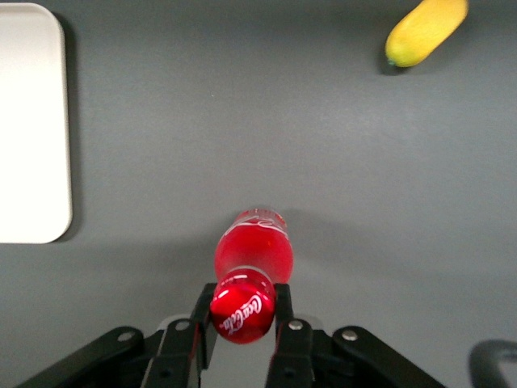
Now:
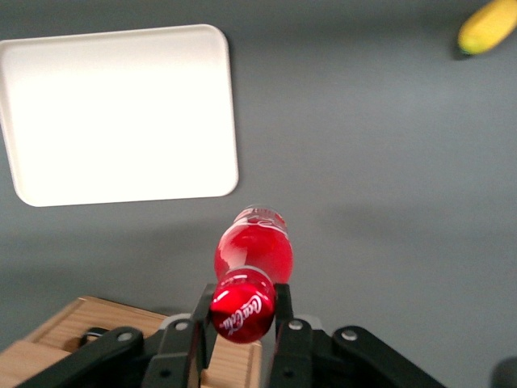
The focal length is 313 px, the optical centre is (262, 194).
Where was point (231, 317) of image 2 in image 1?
moved
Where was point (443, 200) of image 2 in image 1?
[368, 273]
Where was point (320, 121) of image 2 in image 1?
[191, 147]
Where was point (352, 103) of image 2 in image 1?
[238, 126]
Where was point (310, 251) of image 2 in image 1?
hidden
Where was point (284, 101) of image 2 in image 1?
[143, 116]
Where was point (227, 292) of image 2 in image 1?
moved
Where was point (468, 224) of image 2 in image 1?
[404, 310]
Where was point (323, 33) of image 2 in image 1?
[200, 27]
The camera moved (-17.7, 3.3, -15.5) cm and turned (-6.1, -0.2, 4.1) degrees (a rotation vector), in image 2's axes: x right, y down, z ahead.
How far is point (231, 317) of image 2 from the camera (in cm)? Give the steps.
In image 1: it moved, so can't triangulate
Depth by eye: about 12.4 cm
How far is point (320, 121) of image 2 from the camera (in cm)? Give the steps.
In image 1: (191, 147)
Lens distortion: small
With the camera's turn undone = (191, 147) rotated by (6.1, 0.2, -4.1) degrees = (186, 118)
Parallax in x = 186 - 320 = -134 px
Pixels from centre = 186 - 262 = -76 px
Depth = (focal length * move right - pixels from centre * move ahead) / parallax = (313 * (-17.7) - (-76) * (-15.5)) / (-134) = (-5540.1 - 1178) / (-134) = -6718.1 / (-134) = 50.1 cm
